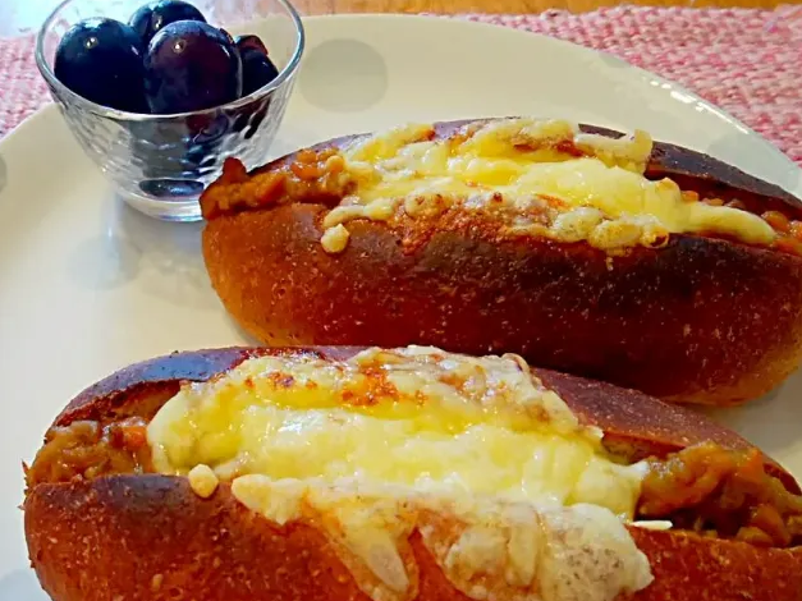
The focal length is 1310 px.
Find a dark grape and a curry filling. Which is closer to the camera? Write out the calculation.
Dark grape: pixel (191, 69), depth: about 33.0 cm
Curry filling: pixel (444, 476), depth: about 25.5 cm
Depths: 25.5 < 33.0
Answer: curry filling
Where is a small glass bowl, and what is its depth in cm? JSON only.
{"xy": [189, 138], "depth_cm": 34.0}
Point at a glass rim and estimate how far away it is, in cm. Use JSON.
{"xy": [182, 115], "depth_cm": 33.2}
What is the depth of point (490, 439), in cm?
25.9
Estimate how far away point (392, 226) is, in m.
0.307
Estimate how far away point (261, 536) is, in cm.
25.3
